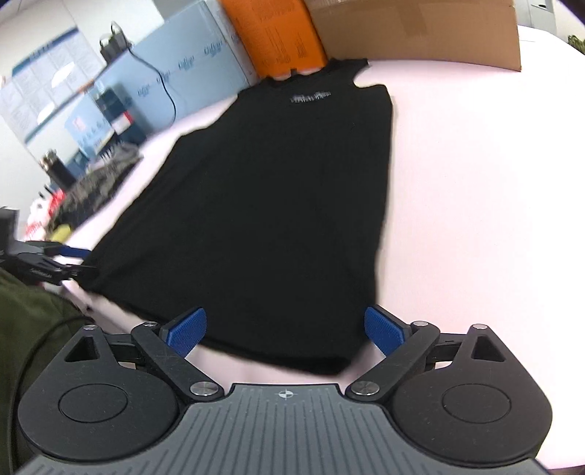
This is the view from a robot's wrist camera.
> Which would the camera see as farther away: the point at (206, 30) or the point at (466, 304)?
The point at (206, 30).
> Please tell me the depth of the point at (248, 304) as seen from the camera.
19.5 cm.
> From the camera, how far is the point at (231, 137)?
39.9 cm.
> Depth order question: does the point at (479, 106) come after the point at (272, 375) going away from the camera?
Yes.
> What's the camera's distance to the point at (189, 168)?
38.8 cm.
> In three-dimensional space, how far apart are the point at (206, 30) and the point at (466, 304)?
67.7 cm.
